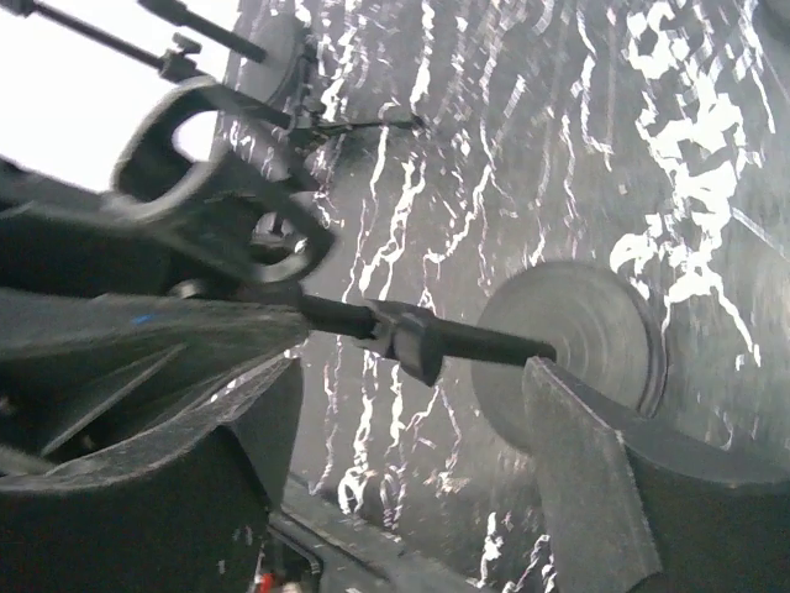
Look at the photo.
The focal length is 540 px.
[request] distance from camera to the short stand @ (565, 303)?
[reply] 30.5 cm.
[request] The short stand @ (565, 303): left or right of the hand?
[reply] Right.
